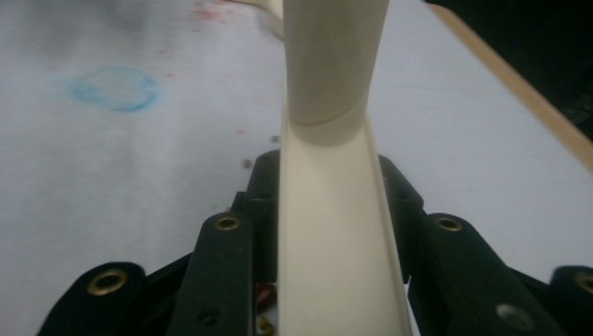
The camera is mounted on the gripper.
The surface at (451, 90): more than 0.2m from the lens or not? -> Yes
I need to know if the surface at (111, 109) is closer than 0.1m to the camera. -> No
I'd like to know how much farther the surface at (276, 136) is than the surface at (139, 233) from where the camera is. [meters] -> 0.063m
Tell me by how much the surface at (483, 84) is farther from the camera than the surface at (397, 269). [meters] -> 0.268m
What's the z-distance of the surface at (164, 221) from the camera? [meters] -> 0.150m
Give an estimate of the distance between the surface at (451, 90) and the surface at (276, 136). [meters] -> 0.210m
